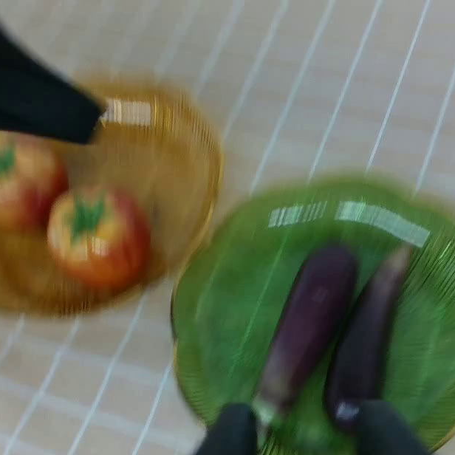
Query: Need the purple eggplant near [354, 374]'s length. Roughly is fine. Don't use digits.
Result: Twelve centimetres
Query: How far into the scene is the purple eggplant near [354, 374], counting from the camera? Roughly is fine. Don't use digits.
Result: Forty-three centimetres
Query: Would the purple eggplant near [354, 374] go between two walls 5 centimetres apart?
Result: Yes
